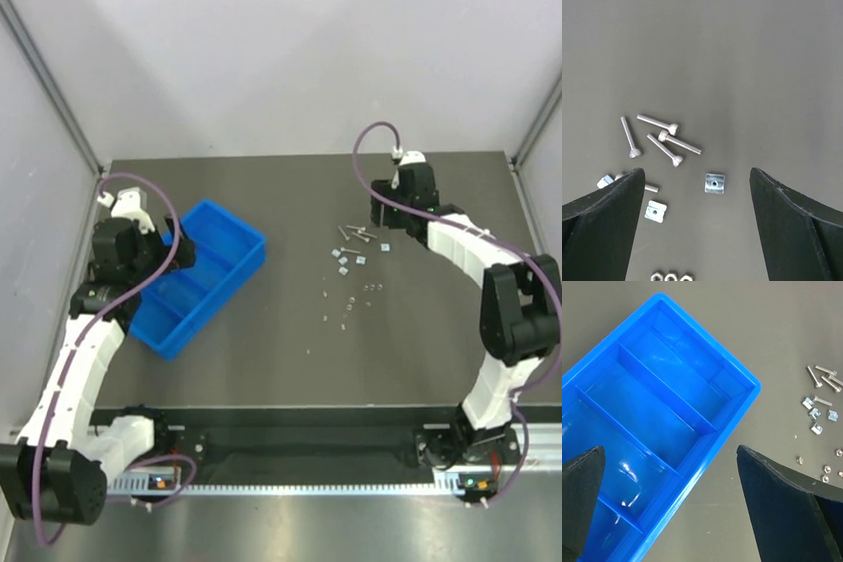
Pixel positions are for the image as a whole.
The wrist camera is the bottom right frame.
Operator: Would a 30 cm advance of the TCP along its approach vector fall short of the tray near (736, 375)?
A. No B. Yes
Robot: A.
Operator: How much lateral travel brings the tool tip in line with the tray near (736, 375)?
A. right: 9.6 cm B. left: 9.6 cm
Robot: A.
